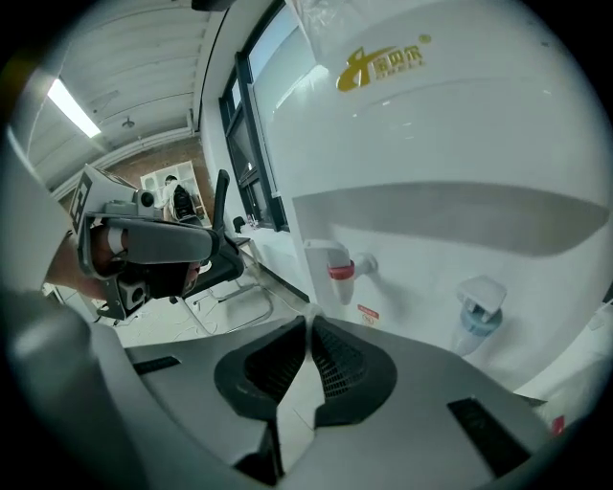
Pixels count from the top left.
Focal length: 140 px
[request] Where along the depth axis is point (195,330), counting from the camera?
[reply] 90.0 cm
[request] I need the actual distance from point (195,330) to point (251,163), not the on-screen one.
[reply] 185.1 cm
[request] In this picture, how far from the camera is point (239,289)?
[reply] 131.3 cm
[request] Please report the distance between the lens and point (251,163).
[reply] 156.7 cm
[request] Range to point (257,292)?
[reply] 129.0 cm
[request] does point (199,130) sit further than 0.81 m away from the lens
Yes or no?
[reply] yes
